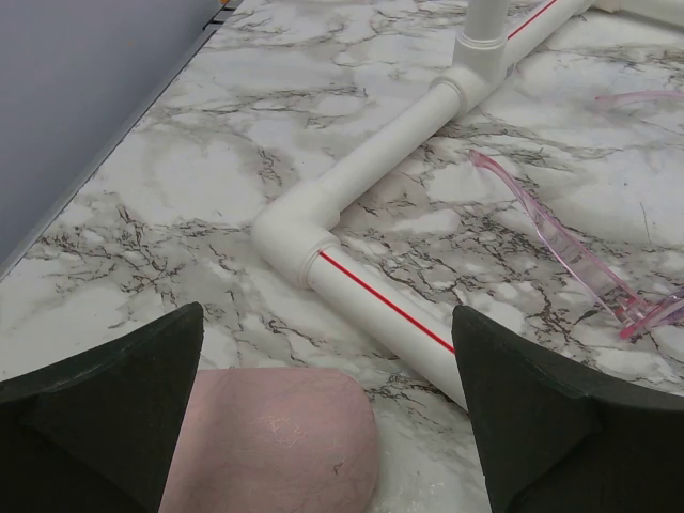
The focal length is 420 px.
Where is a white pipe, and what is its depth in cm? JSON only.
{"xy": [369, 162], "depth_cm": 25.3}
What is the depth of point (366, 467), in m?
0.16
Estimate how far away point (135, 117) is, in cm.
34.6
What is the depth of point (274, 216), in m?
0.23
